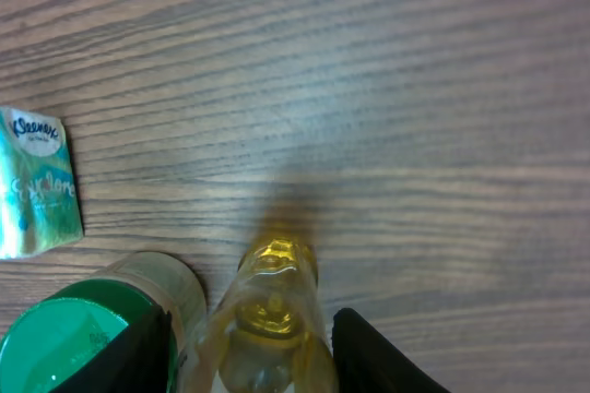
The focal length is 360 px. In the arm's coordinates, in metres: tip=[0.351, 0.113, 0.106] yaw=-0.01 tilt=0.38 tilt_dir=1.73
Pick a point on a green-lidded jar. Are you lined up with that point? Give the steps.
Green-lidded jar: at (79, 338)
Where the gripper would land: (274, 244)
Gap right in the image ≈ -0.071 m
Gap up in the image ≈ -0.022 m
Image right, in the arm's axes = (cos(yaw), sin(yaw)) = (cos(-0.01), sin(-0.01)) = (1.000, -0.010)
Image up, in the arm's axes = (-sin(yaw), cos(yaw)) = (0.010, 1.000)
Move = gap right × image right + gap up × image up = -0.071 × (1.000, -0.010) + (-0.022) × (0.010, 1.000) = (-0.071, -0.021) m
New position = tip + move = (0.351, 0.113) + (-0.071, -0.021) = (0.280, 0.092) m
Distance to move = √((-0.071)² + (-0.021)²) = 0.074 m
Lined up (within 0.02 m)? 0.074 ≥ 0.02, so no
